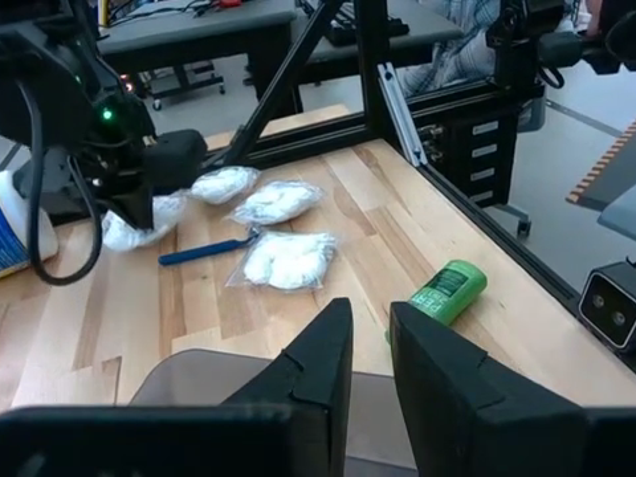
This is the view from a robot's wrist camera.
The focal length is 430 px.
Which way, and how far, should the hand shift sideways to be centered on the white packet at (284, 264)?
From here, 56 mm left.

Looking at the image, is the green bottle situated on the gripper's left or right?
Going by the photo, right.

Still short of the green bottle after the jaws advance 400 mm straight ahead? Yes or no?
No

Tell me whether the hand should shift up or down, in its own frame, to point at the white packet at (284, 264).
It's down in the gripper's frame.

